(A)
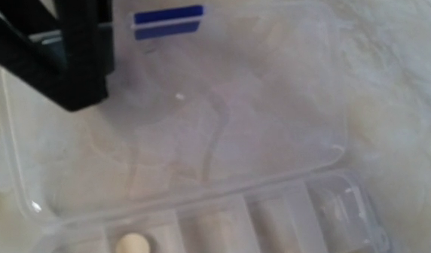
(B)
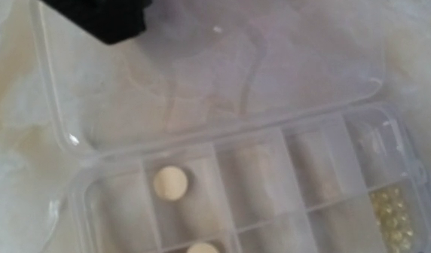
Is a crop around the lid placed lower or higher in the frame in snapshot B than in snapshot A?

higher

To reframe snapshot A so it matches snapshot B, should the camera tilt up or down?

down

